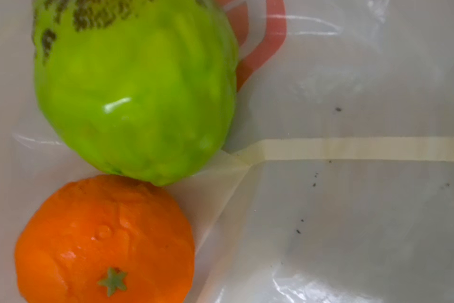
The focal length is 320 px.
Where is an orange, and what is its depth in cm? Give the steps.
Pixel: (103, 256)
Endpoints: (17, 278), (194, 249)
Span in pixels = sqrt((194 - 17)^2 + (278 - 249)^2) = 179 px
Actual span ≈ 7.1 cm
Distance from the camera = focal length * actual span / span in pixels = 320 * 7.1 / 179 = 12.7 cm
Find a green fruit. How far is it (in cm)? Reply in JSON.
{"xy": [134, 42], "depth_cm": 9.6}
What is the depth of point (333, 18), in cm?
13.5
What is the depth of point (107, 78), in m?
0.10
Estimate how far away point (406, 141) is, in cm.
12.9
